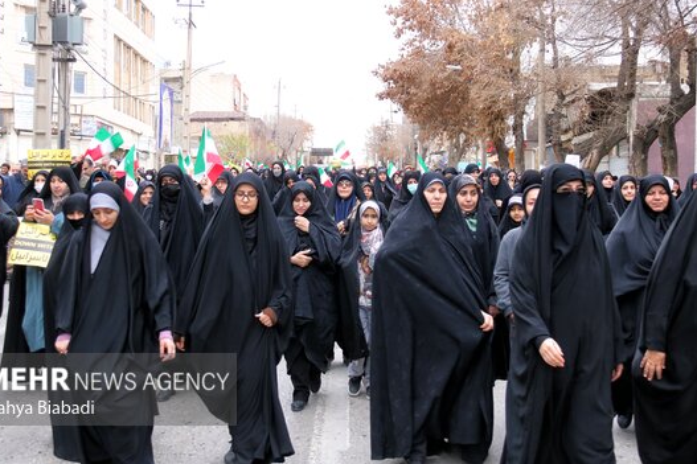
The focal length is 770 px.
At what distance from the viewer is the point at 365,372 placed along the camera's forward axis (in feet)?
20.2

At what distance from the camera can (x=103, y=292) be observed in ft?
12.8

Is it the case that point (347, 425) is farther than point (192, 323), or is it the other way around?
point (347, 425)

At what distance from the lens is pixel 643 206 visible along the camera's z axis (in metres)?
5.19

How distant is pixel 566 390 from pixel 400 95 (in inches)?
1099

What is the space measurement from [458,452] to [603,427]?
4.56 ft

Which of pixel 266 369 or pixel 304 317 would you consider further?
pixel 304 317

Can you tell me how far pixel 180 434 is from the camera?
505 cm

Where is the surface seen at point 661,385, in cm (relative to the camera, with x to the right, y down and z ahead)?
(155, 76, 381)

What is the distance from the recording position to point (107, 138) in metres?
11.2

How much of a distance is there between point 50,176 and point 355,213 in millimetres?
2435

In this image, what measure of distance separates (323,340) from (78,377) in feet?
7.53

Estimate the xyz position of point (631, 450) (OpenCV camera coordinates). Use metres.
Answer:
(1.75, 1.35, 4.76)

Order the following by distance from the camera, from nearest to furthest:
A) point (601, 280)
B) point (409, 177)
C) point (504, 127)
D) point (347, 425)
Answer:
1. point (601, 280)
2. point (347, 425)
3. point (409, 177)
4. point (504, 127)

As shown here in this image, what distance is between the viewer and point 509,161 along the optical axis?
31.3 metres

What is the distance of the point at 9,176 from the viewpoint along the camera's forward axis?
11.1 metres

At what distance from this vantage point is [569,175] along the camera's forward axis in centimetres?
353

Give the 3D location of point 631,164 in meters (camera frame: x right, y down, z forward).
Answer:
(6.78, -1.62, 18.45)

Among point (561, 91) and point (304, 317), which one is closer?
point (304, 317)

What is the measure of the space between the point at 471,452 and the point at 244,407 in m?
1.34

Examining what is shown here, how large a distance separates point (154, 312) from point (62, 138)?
44.3ft

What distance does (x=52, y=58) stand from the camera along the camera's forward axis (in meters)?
14.4

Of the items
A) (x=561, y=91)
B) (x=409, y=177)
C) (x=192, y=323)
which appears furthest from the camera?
(x=561, y=91)
